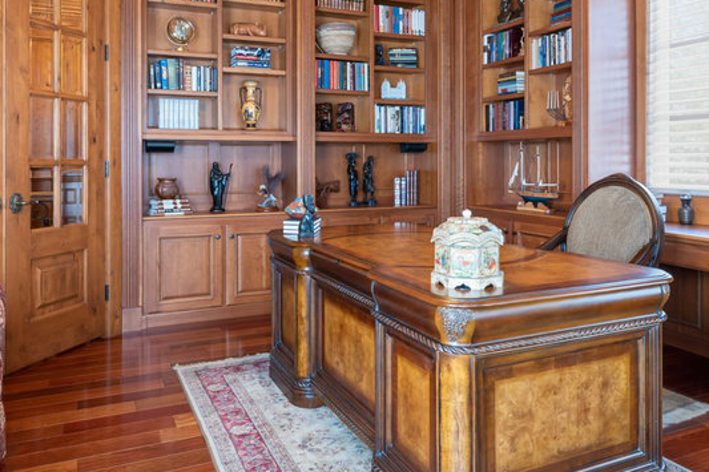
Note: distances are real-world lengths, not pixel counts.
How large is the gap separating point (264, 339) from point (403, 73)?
8.64 feet

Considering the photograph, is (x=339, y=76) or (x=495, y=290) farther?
(x=339, y=76)

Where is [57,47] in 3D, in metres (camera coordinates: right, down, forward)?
(-1.78, -1.14, 3.59)

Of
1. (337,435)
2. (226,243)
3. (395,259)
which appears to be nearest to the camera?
(395,259)

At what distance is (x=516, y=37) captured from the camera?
4.60m

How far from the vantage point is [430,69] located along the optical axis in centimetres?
522

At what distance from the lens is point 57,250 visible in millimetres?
3760

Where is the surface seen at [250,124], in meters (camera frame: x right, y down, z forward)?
(-0.81, -0.88, 4.74)

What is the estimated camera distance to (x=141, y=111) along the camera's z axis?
14.0ft

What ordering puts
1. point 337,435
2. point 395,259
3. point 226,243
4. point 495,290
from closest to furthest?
point 495,290 → point 395,259 → point 337,435 → point 226,243

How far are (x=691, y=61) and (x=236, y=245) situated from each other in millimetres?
3248

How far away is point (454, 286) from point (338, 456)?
3.58ft

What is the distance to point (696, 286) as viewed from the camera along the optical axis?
3746 millimetres

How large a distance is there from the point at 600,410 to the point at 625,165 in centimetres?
244

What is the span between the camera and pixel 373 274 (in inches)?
81.5

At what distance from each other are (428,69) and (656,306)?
3672 mm

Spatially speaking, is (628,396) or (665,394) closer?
(628,396)

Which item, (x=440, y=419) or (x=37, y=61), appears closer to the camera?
(x=440, y=419)

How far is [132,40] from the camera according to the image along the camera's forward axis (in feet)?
13.6

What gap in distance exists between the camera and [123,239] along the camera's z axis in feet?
14.0

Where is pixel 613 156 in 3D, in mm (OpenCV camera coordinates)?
(1664, -521, 3906)

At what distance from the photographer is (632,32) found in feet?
12.8

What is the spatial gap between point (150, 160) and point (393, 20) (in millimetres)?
2294
